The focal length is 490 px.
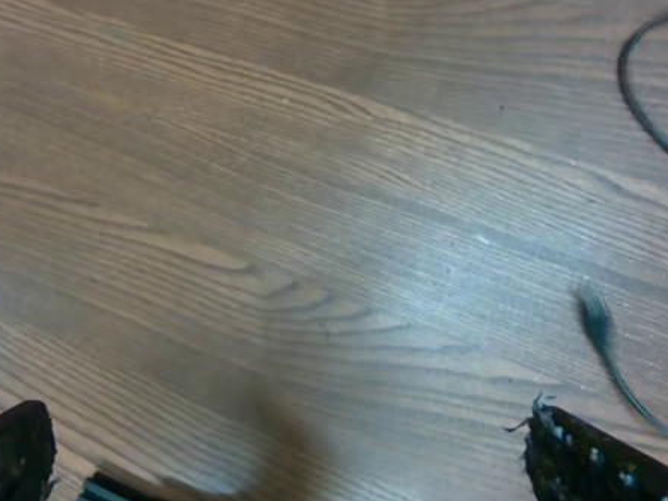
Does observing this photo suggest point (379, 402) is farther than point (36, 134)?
No

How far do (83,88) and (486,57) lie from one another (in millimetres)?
352

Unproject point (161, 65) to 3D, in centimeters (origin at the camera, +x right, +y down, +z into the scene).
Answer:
(-15.4, -16.5, 42.6)

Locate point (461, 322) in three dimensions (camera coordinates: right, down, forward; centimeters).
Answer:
(9.6, 5.5, 38.2)

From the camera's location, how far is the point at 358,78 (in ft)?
1.354

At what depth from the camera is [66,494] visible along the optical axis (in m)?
0.382

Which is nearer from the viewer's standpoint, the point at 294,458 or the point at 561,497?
the point at 561,497

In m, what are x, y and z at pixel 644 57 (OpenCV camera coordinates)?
(0.241, -0.150, 0.400)

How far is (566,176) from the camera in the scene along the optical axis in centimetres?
39.1

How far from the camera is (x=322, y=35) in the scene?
1.377 ft

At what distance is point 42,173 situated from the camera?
1.379 ft

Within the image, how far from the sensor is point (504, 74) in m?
0.405

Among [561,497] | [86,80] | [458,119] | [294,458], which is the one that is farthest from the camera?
[86,80]

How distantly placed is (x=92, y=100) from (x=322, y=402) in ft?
1.093

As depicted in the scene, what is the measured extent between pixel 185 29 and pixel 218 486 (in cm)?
39.1

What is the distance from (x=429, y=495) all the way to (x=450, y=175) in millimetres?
245

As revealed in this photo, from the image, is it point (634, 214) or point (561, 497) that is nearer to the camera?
point (561, 497)

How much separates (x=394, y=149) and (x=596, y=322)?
20.0 cm

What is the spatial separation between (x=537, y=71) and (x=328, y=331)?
0.266m

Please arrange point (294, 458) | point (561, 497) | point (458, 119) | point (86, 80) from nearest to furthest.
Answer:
point (561, 497), point (294, 458), point (458, 119), point (86, 80)

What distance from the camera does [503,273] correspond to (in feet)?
1.262

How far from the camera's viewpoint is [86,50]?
0.434 m

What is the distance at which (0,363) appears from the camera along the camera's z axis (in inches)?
15.73
